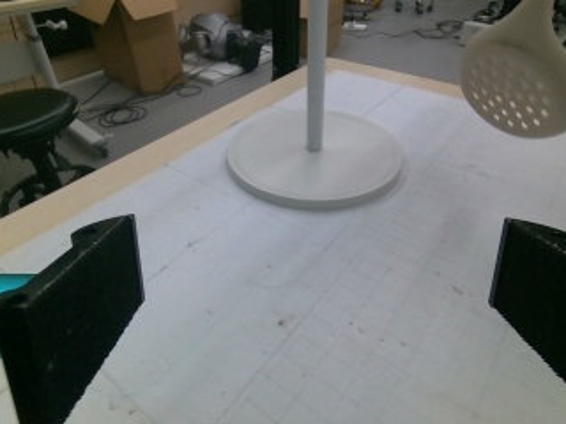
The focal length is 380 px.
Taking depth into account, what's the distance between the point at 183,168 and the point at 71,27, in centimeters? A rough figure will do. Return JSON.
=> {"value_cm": 219}
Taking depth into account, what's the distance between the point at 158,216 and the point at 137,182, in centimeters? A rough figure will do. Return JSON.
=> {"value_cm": 7}
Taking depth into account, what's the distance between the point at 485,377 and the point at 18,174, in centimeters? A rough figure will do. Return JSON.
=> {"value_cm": 184}
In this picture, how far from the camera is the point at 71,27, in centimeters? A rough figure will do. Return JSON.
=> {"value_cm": 210}
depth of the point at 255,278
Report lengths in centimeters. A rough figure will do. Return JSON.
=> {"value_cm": 32}
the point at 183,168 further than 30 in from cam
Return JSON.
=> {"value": false}
